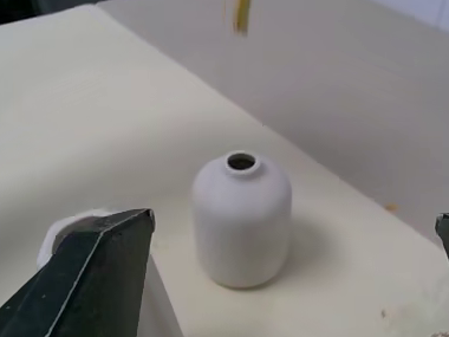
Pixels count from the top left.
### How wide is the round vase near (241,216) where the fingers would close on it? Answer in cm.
about 6.8 cm

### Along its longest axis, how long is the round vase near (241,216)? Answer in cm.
about 10.4 cm

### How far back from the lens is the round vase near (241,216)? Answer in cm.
about 30.8 cm

